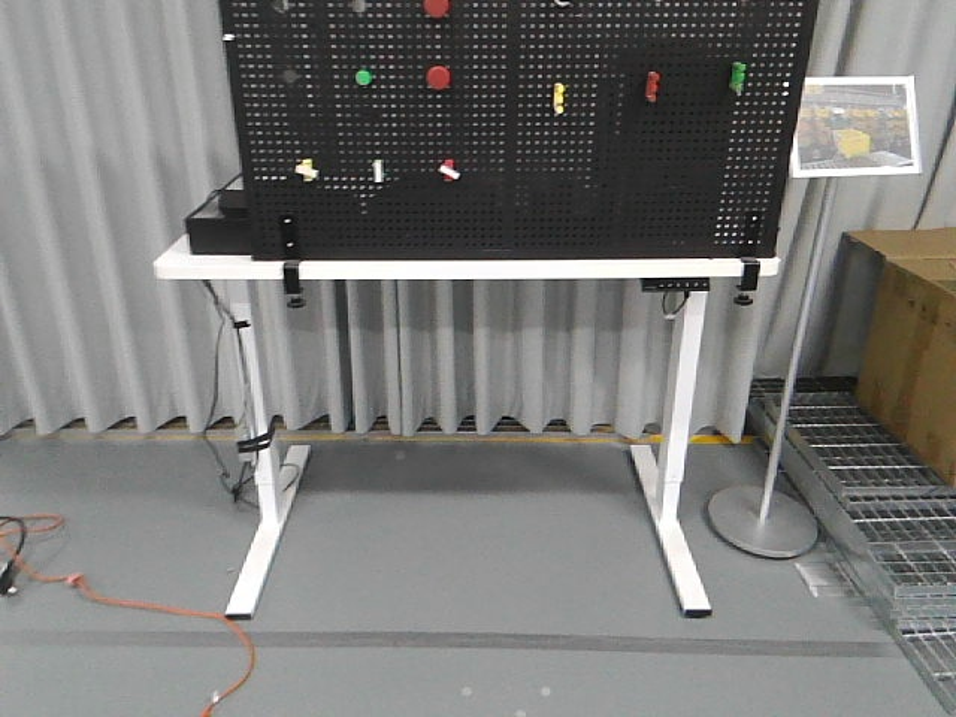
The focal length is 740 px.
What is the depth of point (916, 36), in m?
1.85
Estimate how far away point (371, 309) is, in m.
2.26
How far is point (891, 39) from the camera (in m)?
1.87
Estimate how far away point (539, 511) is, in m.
2.05
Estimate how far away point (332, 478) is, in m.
2.21
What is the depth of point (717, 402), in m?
2.37
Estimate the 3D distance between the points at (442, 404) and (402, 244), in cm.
99.7
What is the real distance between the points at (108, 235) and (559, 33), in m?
1.55
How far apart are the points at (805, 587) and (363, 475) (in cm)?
122.8
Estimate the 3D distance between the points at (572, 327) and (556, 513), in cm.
55.0
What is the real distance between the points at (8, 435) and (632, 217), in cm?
205.8
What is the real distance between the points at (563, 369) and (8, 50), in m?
1.74
